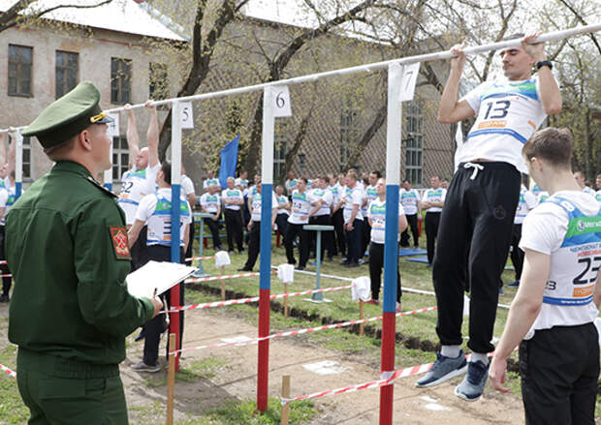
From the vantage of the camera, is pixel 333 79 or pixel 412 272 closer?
pixel 412 272

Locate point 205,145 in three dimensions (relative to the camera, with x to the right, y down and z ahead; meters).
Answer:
(-3.41, -2.41, 22.34)

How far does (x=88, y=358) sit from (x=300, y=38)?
639 inches

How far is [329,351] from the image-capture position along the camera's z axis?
753 centimetres

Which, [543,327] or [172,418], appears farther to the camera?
[172,418]

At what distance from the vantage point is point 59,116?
2420 mm

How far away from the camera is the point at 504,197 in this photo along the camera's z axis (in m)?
3.29

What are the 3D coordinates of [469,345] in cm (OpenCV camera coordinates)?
(94, 74, 344)

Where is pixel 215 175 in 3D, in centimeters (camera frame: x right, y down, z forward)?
(-328, -143, 2397)

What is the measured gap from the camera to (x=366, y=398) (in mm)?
5941

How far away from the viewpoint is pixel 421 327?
7926 millimetres

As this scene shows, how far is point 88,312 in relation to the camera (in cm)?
226

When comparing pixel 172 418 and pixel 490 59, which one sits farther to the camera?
pixel 490 59

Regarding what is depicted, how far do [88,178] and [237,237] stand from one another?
1440 cm

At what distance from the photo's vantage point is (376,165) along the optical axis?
3256 cm

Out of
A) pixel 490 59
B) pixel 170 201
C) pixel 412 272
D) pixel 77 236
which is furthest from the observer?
pixel 490 59

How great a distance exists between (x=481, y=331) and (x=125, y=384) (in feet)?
13.2

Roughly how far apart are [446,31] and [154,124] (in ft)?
44.5

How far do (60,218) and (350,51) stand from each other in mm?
17657

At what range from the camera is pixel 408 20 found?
17469 mm

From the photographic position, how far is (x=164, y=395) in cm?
589

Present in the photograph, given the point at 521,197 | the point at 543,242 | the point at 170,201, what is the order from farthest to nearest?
the point at 521,197, the point at 170,201, the point at 543,242

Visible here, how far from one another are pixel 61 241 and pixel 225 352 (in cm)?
540
